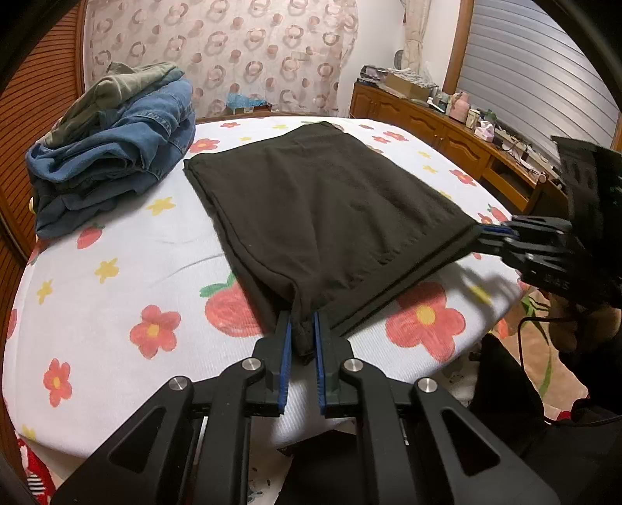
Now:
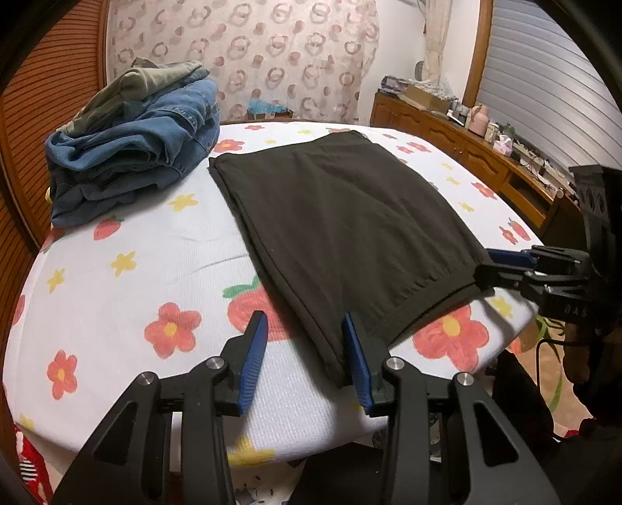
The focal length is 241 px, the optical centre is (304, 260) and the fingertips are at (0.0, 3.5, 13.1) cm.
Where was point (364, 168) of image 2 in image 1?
[338, 160]
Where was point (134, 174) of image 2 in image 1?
[113, 181]
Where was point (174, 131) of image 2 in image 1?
[149, 137]
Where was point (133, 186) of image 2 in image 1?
[112, 193]
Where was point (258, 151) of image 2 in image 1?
[232, 149]
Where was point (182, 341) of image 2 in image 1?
[164, 341]
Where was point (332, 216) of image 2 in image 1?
[308, 211]
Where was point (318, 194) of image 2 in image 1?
[288, 190]
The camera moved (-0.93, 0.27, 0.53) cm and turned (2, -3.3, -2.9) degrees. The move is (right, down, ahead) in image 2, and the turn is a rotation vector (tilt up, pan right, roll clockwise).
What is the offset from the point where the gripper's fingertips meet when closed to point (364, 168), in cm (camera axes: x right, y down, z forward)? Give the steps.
Same point in image 1: (338, 160)
Lens distortion: small
With the camera's turn undone = (338, 160) rotated by (-2, 3.3, 2.9) degrees = (357, 171)
Disparity in x = 357 - 364 = -7 px, too small to triangulate
Depth by eye ~ 23.5 cm
Right of the camera ~ 6.2 cm
Down from the camera ~ -9.8 cm
Offset = (right, down, depth) - fingertips = (6.2, -9.8, 23.5) - (0.0, 3.5, 13.1) = (6.2, -13.3, 10.4) cm
Would closing now pinch that exact spot? no
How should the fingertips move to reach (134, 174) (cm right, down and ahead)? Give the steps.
Same point in image 1: (113, 181)
Lens distortion: too large to triangulate
Depth by eye ~ 17.7 cm
Right of the camera ~ -16.3 cm
Down from the camera ~ -8.3 cm
Offset = (right, down, depth) - fingertips = (-16.3, -8.3, 17.7) - (0.0, 3.5, 13.1) = (-16.3, -11.8, 4.6) cm
Would closing now pinch that exact spot? no
